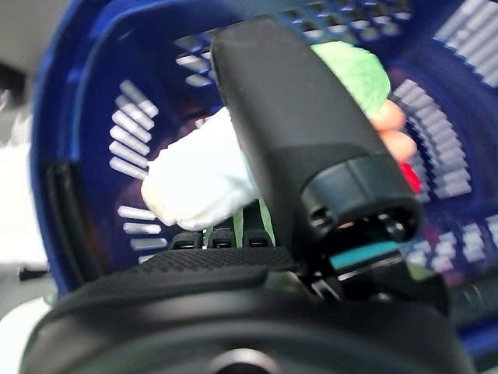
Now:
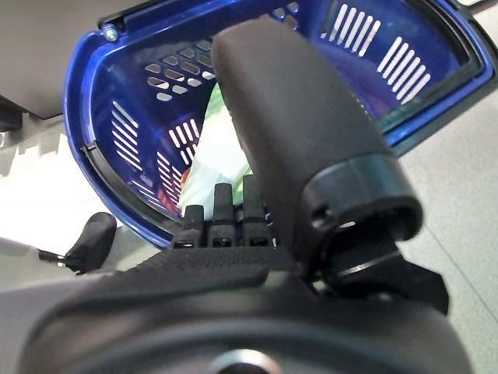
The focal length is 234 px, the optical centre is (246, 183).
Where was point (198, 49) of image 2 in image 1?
hidden
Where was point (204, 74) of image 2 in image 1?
hidden
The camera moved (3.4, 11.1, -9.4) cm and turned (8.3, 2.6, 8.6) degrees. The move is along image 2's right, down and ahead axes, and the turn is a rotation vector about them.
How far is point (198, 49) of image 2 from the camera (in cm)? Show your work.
Same point in image 1: hidden, so can't triangulate
Depth by eye ~ 34.9 cm
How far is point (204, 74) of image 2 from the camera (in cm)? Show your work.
Same point in image 1: hidden, so can't triangulate
Depth by eye ~ 38.4 cm
